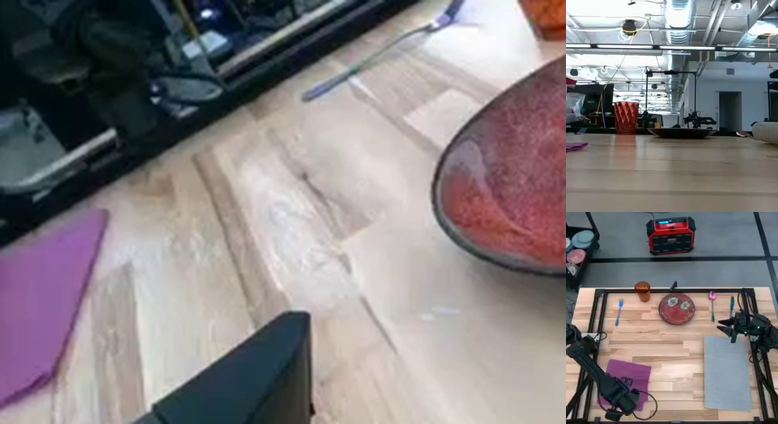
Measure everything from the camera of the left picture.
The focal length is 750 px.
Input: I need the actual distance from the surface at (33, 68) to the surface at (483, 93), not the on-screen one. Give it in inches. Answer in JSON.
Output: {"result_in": 15.8}
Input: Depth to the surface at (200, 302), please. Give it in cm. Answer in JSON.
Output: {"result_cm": 47.1}
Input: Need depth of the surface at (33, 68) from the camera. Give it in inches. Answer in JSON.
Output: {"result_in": 27.4}
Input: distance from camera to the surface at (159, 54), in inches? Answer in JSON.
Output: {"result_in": 29.3}
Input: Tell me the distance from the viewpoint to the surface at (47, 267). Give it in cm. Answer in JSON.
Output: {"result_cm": 63.9}
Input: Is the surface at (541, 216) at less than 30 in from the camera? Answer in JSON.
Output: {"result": true}
